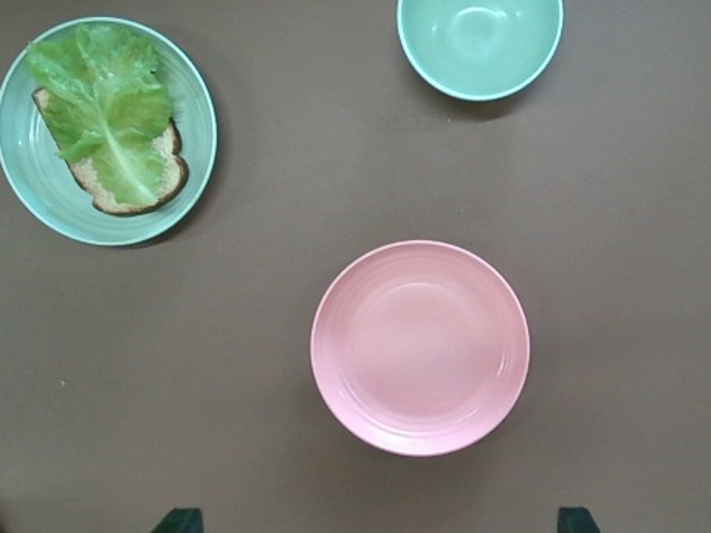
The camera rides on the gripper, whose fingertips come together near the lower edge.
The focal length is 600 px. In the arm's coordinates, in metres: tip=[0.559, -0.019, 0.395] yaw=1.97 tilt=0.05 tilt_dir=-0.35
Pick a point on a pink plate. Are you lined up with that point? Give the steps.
Pink plate: pixel (420, 330)
Spot straight below the gripper: (423, 308)
Offset right in the picture ≈ -0.002 m
Offset up in the picture ≈ -0.021 m
Picture right, in the arm's axes = (cos(yaw), sin(yaw)) = (cos(1.97), sin(1.97)) = (-0.389, 0.921)
Picture up, in the arm's axes = (-sin(yaw), cos(yaw)) = (-0.921, -0.389)
Move = offset right * picture right + offset up * picture up = -0.002 * (-0.389, 0.921) + (-0.021) * (-0.921, -0.389) = (0.020, 0.006) m
New position = tip + move = (0.559, -0.019) + (0.020, 0.006) = (0.579, -0.013) m
Length of the move = sqrt(0.020^2 + 0.006^2) = 0.021 m
Lined up (within 0.02 m)? 0.021 >= 0.02, so no
